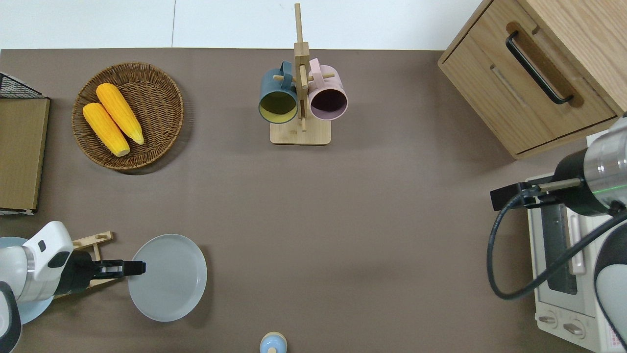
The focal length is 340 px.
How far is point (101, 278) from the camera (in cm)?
62.4
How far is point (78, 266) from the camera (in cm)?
57.7
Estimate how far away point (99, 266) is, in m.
0.606
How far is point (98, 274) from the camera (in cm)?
60.5
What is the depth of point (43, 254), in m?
0.523
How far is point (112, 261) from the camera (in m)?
0.649
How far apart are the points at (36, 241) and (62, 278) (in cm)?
7.4
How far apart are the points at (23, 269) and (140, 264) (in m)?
0.216
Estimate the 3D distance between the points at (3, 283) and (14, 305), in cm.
3.5
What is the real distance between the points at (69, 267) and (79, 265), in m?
0.016
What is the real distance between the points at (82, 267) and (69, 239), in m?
0.073
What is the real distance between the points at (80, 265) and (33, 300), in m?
0.076
